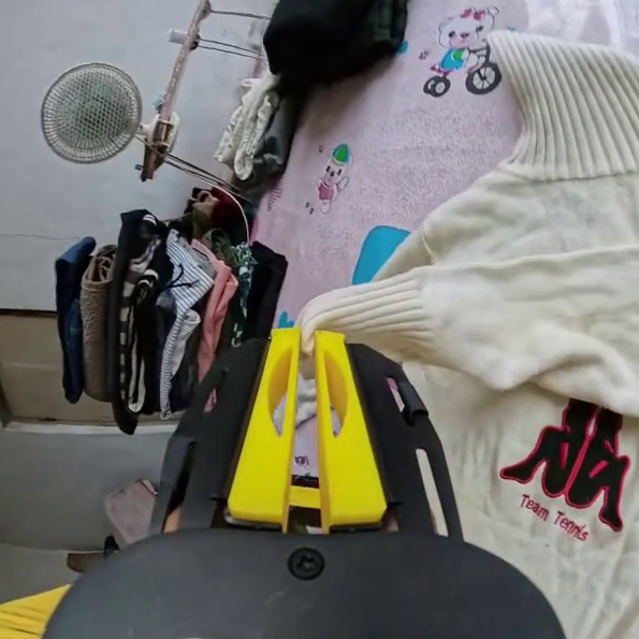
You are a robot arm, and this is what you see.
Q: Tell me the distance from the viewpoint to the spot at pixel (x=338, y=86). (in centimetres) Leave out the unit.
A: 55.3
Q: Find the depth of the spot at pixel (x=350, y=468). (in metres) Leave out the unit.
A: 0.066
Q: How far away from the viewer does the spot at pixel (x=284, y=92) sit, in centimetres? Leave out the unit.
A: 67.5
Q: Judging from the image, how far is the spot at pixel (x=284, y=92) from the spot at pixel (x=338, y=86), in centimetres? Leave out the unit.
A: 20.5
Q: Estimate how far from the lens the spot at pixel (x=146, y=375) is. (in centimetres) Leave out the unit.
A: 60.1
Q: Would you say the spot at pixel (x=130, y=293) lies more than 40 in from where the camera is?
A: no
